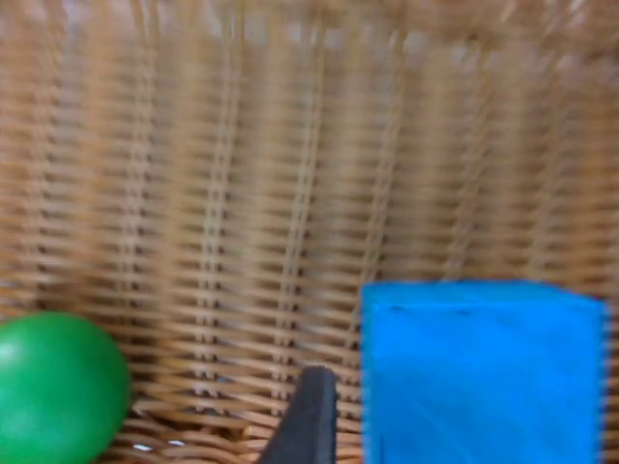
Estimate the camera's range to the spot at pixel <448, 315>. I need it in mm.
124 mm
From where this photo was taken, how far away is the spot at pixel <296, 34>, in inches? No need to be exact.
7 in
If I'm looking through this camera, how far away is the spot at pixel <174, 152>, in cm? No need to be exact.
18 cm
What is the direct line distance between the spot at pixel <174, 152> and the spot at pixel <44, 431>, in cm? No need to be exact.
8 cm
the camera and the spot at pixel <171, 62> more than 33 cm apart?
No
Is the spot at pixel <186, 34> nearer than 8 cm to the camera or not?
No
